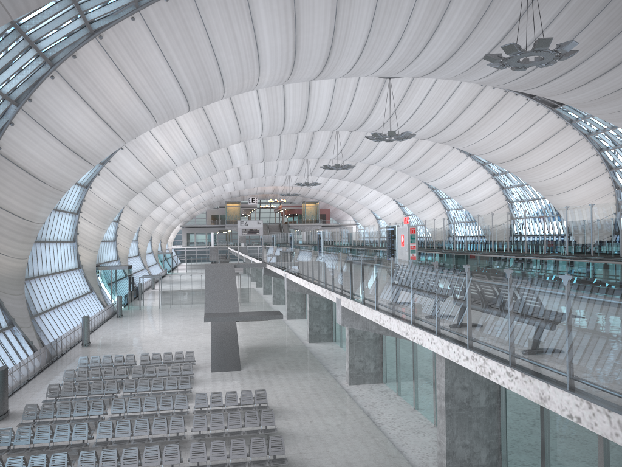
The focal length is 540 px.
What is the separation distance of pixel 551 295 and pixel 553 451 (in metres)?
8.83

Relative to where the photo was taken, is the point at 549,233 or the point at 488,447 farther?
the point at 549,233

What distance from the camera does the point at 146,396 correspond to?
2093 cm

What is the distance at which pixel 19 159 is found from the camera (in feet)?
82.6

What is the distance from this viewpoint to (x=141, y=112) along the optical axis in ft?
91.8

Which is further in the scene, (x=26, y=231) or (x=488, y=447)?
(x=26, y=231)

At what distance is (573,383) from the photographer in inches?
190

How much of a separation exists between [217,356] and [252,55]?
1553cm

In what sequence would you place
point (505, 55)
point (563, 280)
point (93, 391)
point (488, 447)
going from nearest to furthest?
1. point (563, 280)
2. point (488, 447)
3. point (93, 391)
4. point (505, 55)

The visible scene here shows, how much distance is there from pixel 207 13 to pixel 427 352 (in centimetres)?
1740

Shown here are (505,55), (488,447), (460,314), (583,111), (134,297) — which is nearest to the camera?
(460,314)

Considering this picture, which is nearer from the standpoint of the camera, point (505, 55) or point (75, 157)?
point (75, 157)

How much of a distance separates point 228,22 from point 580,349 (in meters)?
23.9

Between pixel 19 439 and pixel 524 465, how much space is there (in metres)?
14.1

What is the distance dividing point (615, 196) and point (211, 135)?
3810 centimetres

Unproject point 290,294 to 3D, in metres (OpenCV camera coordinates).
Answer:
(-1.69, 4.93, 43.53)

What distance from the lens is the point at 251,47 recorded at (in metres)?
27.1

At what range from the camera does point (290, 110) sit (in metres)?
45.5

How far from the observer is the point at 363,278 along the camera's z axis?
11452 millimetres

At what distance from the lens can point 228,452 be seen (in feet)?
53.2

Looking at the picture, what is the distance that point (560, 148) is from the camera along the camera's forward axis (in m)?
49.7

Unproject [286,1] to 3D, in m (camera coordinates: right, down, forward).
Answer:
(-1.14, -10.78, 25.05)

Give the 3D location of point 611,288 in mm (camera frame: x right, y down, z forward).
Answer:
(2427, 444, 4353)
